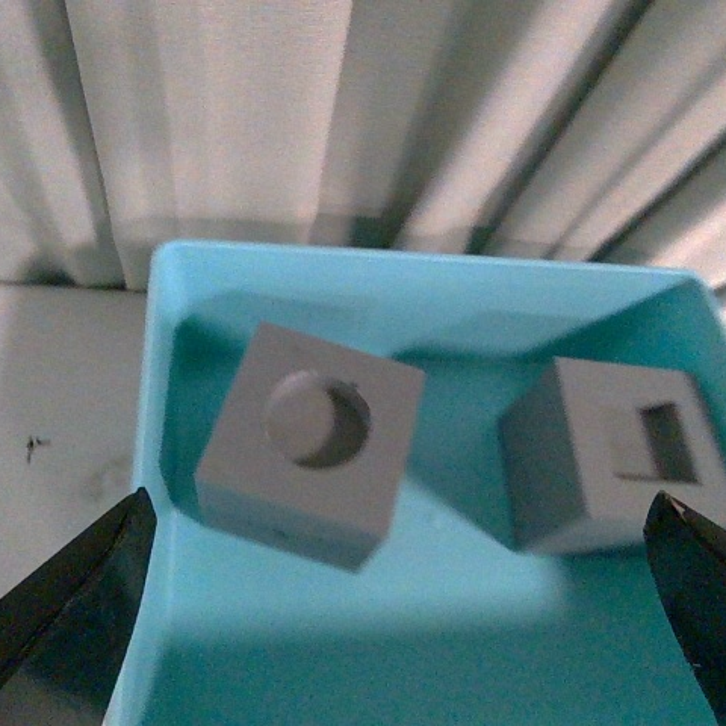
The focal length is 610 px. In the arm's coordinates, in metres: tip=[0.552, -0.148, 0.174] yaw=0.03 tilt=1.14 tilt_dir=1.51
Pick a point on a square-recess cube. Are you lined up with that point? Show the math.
Square-recess cube: pixel (620, 456)
Going straight down, the gripper lands at: (243, 689)
Offset right in the picture ≈ 0.181 m
Offset up in the picture ≈ 0.106 m
Picture right, in the arm's axes = (cos(yaw), sin(yaw)) = (cos(0.03), sin(0.03)) = (1.000, 0.030)
Picture up, in the arm's axes = (-sin(yaw), cos(yaw)) = (-0.030, 1.000)
Move = offset right · picture right + offset up · picture up = 0.181 · (1.000, 0.030) + 0.106 · (-0.030, 1.000) = (0.178, 0.111) m
New position = tip + move = (0.552, -0.148) + (0.178, 0.111) = (0.730, -0.037) m
Length of the move = √(0.178² + 0.111²) = 0.210 m
Lined up (within 0.02 m)? 0.210 ≥ 0.02, so no
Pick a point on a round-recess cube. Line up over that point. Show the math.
Round-recess cube: pixel (313, 442)
Going straight down, the gripper lands at: (243, 689)
Offset right in the picture ≈ 0.017 m
Offset up in the picture ≈ 0.097 m
Picture right, in the arm's axes = (cos(yaw), sin(yaw)) = (cos(0.03), sin(0.03)) = (1.000, 0.030)
Picture up, in the arm's axes = (-sin(yaw), cos(yaw)) = (-0.030, 1.000)
Move = offset right · picture right + offset up · picture up = 0.017 · (1.000, 0.030) + 0.097 · (-0.030, 1.000) = (0.014, 0.098) m
New position = tip + move = (0.552, -0.148) + (0.014, 0.098) = (0.566, -0.050) m
Length of the move = √(0.014² + 0.098²) = 0.099 m
Already lined up (within 0.02 m)? 0.099 ≥ 0.02, so no
